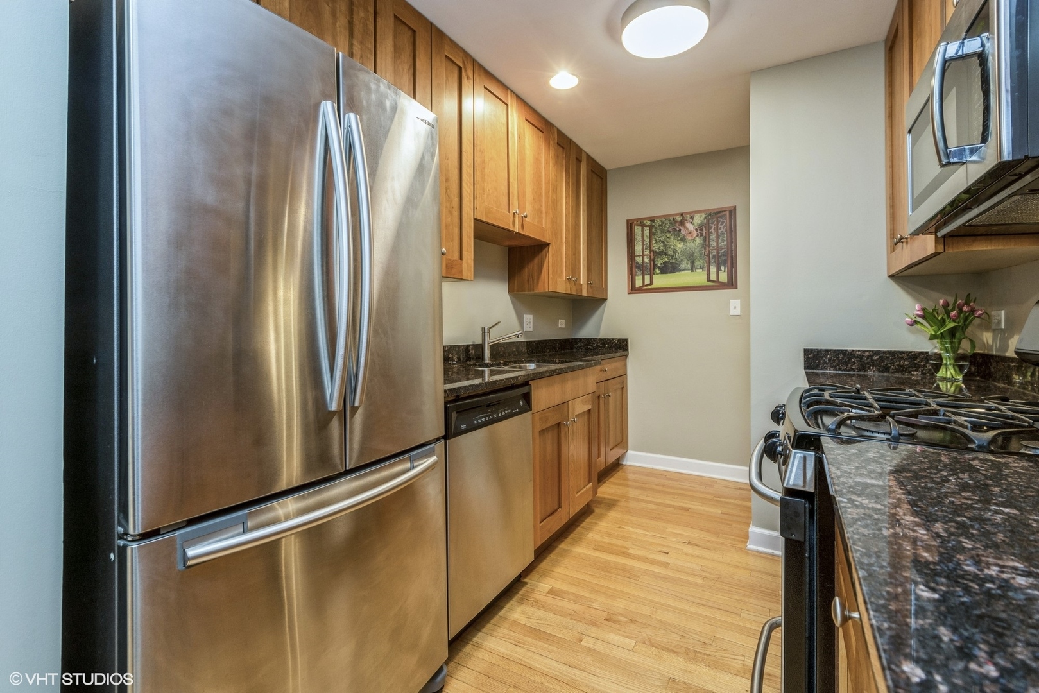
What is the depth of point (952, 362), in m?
1.76
